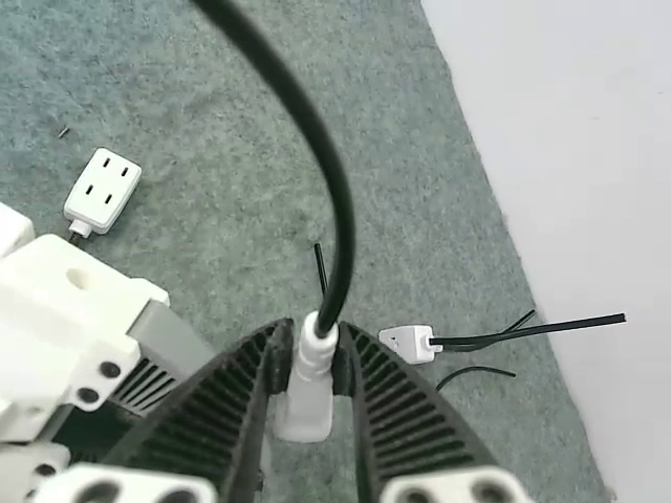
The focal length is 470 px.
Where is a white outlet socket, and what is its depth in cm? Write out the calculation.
Location: (102, 189)
Endpoints: (77, 234), (122, 156)
Apparent span = sqrt((122 - 77)**2 + (234 - 156)**2) = 90 px
Actual span ~ 5.8 cm
Distance from the camera = focal length * actual span / apparent span = 470 * 5.8 / 90 = 30.3 cm
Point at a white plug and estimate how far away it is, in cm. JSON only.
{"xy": [305, 394], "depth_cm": 13.3}
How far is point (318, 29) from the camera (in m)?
0.459
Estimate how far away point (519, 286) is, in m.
0.518
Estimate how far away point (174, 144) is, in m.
0.354
